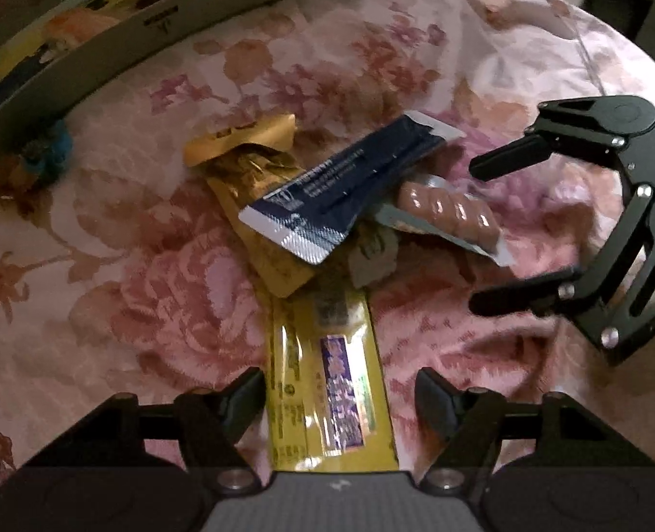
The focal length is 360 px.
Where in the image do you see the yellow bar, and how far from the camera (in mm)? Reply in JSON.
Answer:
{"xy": [328, 388], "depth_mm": 139}

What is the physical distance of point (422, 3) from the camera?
0.249 meters

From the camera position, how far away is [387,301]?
0.607 feet

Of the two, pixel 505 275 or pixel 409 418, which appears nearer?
pixel 409 418

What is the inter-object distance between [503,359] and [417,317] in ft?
0.177

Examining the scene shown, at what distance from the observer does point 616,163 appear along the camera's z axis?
138mm

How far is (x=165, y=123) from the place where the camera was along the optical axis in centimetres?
18.2

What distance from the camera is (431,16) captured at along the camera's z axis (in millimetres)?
248

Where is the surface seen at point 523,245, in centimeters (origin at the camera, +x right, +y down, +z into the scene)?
(12.2, -1.4, 20.0)

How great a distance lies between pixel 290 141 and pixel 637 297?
0.182 m

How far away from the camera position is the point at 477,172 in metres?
0.209

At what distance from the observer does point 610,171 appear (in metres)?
0.222

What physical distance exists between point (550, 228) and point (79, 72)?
12.36 inches

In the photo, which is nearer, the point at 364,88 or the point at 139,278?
the point at 139,278

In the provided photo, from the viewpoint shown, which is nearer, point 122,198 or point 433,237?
point 122,198

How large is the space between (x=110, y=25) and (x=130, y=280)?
154 mm

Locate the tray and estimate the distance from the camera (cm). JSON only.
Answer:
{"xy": [112, 54], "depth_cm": 16.2}

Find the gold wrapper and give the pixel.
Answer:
(251,195)

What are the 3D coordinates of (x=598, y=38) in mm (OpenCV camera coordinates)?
(328, -292, 280)

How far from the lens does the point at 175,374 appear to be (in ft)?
0.517

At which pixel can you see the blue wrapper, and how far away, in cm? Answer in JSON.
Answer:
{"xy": [348, 195], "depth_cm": 16.7}

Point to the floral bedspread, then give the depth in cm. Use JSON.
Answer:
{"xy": [146, 291], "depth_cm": 17.1}
